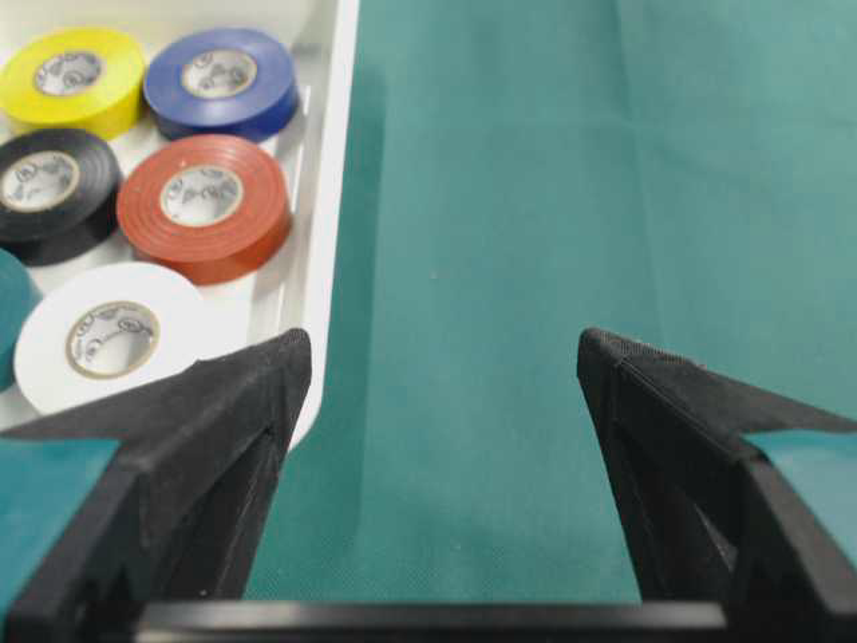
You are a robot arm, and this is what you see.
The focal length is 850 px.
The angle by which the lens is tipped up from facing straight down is 35 deg.
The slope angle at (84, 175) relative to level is 5 deg.
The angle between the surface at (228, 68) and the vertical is 81 deg.
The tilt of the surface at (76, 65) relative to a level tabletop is 4 deg.
